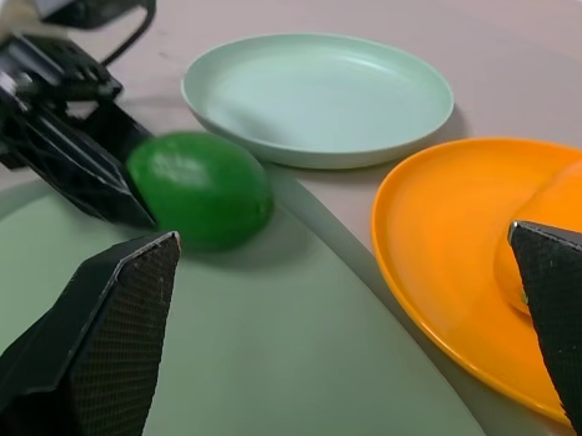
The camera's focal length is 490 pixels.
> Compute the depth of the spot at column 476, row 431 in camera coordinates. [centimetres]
17.6
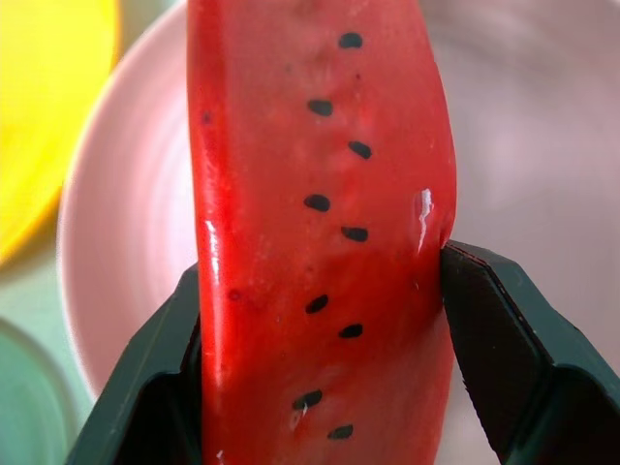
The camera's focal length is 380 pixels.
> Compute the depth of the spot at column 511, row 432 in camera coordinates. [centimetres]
6.7
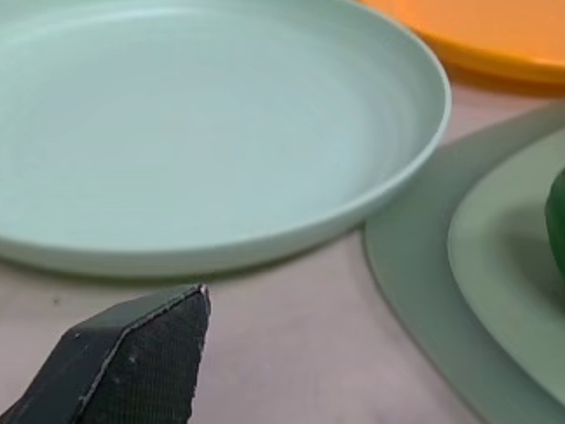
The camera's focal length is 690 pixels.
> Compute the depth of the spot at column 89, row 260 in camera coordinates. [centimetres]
18.3
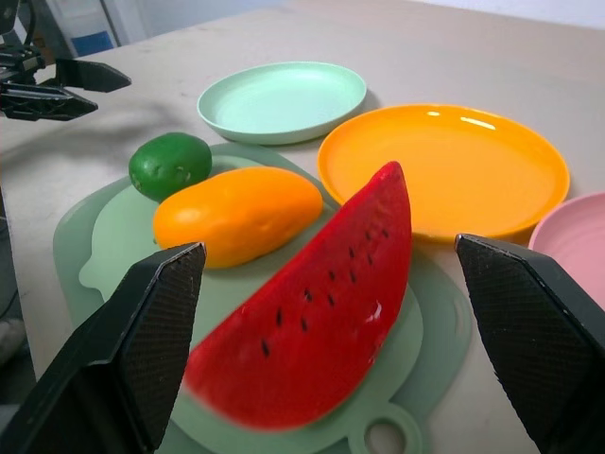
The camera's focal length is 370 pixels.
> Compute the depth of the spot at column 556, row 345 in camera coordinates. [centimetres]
6.4
